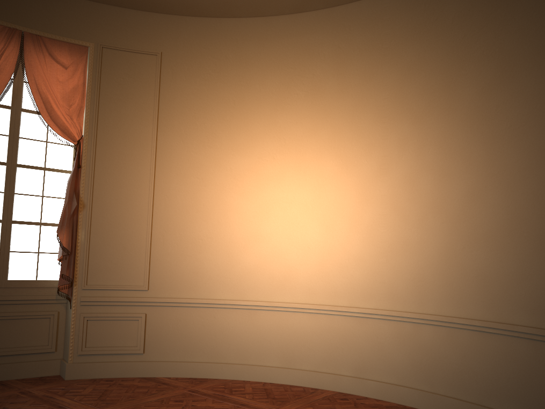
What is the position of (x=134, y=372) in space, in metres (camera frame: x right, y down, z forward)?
(-1.54, 1.88, 5.32)

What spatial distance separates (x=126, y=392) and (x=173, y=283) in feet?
4.18

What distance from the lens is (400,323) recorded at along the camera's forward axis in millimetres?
4605

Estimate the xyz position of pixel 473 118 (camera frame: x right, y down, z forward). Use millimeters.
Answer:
(1827, -781, 4280)

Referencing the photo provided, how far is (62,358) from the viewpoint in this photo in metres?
5.41

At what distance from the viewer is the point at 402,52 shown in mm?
4962

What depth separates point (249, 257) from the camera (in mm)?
5475

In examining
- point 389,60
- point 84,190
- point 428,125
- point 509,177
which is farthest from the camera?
point 84,190

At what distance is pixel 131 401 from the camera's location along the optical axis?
4.40 m

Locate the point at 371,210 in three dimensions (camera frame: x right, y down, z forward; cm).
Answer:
(104, 6, 496)

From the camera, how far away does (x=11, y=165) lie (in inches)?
209

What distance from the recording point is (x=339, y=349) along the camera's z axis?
4.97 metres

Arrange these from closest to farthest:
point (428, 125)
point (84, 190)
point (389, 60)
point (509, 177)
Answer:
point (509, 177)
point (428, 125)
point (389, 60)
point (84, 190)

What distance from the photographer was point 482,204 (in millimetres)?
4107

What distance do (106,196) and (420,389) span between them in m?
3.93

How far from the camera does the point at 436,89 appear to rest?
4.64 meters

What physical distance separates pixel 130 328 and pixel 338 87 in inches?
141

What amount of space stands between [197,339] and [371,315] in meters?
2.01

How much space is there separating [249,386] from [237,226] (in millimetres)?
1778

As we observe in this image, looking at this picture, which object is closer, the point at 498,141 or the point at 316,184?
the point at 498,141

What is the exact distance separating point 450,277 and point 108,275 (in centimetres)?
366

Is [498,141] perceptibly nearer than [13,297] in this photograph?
Yes
